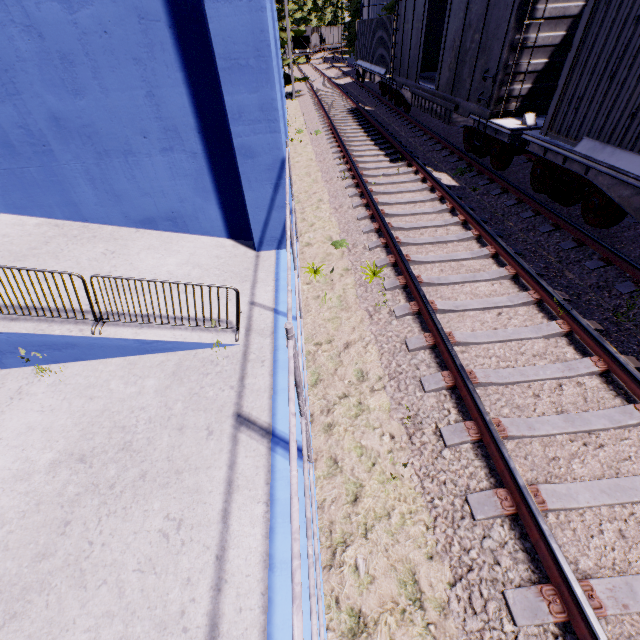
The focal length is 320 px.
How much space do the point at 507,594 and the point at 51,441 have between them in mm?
5322

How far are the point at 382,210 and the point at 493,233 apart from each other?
8.95 ft

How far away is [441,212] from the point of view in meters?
8.34

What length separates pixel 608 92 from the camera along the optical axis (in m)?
6.14

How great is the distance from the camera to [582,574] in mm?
2838

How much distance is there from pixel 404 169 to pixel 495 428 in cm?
989

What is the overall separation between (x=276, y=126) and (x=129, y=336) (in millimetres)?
4449

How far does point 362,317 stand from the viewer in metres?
5.66

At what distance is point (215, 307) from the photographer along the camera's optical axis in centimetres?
581

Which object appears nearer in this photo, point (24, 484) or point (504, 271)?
point (24, 484)

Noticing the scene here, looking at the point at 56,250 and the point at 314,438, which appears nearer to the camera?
the point at 314,438

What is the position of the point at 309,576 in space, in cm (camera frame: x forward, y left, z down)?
(213, 7, 170)

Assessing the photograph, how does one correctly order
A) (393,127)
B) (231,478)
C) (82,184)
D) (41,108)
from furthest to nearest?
1. (393,127)
2. (82,184)
3. (41,108)
4. (231,478)

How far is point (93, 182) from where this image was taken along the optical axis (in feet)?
21.8

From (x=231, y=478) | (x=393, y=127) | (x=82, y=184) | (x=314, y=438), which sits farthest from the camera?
(x=393, y=127)

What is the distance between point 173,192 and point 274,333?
4111mm

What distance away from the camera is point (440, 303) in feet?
18.1

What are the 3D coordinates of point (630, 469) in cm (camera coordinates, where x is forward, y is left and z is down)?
(346, -336, 162)

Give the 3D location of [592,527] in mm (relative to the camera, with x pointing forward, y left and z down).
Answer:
(3092, -2633, 2005)

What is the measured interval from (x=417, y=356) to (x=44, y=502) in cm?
494

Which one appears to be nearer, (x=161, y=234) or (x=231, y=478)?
(x=231, y=478)

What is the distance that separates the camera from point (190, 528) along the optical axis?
3.31 m

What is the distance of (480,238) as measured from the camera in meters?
7.21
